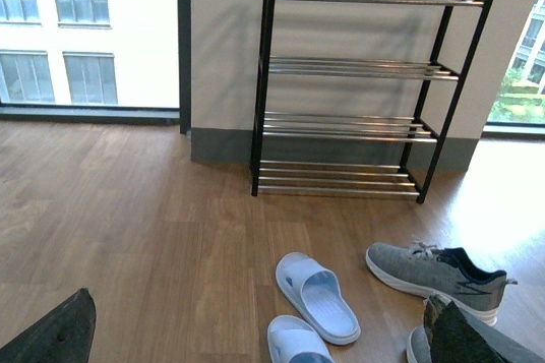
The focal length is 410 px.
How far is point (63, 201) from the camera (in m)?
1.11
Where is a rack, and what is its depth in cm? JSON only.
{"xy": [273, 176], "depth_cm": 125.7}
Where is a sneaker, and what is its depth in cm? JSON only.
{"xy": [424, 270], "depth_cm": 80.6}
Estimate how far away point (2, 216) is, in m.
1.05
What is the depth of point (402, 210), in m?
1.09
